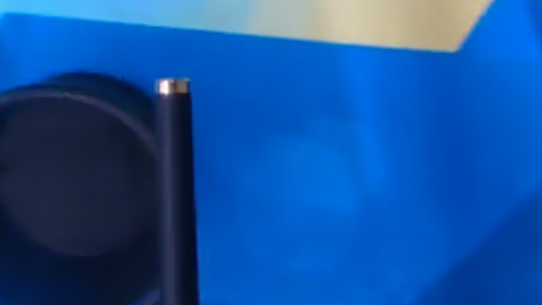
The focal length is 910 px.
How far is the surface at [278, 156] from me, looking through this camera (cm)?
39.6

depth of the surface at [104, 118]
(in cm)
38.1

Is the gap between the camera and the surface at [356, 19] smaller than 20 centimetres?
No

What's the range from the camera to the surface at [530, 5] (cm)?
39.7

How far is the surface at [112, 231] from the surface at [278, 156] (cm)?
7.9

